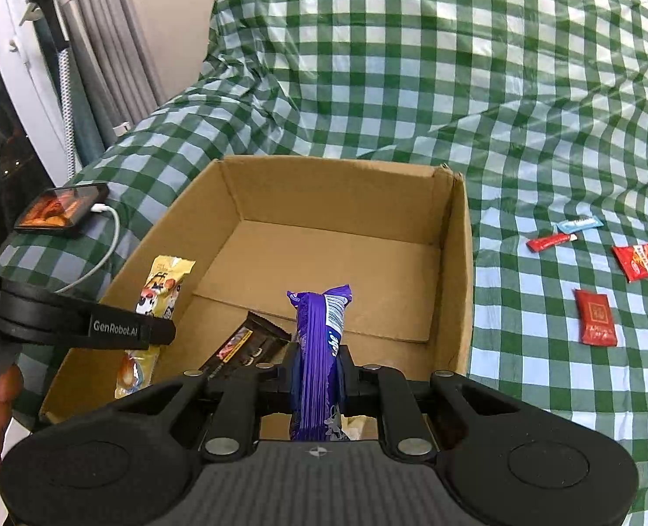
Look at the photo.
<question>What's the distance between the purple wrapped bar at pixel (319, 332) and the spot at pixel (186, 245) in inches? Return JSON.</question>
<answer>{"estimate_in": 10.2}</answer>
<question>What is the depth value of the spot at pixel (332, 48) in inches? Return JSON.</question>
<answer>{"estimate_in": 19.4}</answer>
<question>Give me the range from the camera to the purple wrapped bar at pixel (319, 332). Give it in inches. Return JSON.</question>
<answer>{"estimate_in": 5.3}</answer>
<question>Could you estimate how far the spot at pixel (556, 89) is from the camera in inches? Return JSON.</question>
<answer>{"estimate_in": 15.0}</answer>
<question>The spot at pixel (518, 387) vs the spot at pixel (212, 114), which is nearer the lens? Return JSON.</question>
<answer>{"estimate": "spot at pixel (518, 387)"}</answer>
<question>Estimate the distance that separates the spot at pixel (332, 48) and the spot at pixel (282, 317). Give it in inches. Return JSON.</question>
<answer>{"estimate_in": 18.6}</answer>
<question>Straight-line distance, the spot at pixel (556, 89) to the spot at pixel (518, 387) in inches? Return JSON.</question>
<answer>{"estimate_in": 18.5}</answer>
